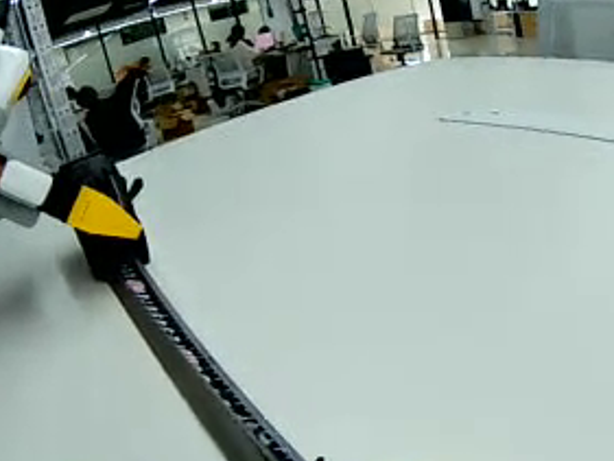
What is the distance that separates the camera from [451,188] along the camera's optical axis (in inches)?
12.67

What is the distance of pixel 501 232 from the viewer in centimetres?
25.0

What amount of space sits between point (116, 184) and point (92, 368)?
5.58 inches

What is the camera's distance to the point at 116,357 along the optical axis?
0.215 metres

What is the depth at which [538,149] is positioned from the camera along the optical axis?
1.198 ft

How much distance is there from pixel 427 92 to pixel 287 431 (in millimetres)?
645

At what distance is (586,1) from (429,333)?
1.083m

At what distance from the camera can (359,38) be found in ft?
17.985

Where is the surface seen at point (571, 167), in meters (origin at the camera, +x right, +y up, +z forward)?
(0.206, 0.052, 0.316)

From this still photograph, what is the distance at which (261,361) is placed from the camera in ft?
0.631

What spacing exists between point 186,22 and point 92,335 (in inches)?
234.32

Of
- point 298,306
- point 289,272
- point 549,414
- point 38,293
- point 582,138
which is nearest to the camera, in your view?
point 549,414

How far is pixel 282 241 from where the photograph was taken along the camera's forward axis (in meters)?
0.300

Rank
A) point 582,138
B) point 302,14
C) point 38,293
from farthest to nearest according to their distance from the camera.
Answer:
point 302,14, point 582,138, point 38,293

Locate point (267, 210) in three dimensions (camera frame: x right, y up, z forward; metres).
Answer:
(-0.030, 0.015, 0.358)

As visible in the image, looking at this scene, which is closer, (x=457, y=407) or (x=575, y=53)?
(x=457, y=407)

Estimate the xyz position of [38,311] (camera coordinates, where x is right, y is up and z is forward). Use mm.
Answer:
(-189, -55, 284)

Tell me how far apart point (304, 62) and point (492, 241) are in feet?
17.156

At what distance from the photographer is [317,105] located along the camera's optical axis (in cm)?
75.3

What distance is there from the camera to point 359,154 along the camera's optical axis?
446 mm

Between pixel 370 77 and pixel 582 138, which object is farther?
pixel 370 77

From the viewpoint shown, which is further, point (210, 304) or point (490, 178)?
point (490, 178)

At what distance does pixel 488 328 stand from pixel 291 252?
0.450 feet
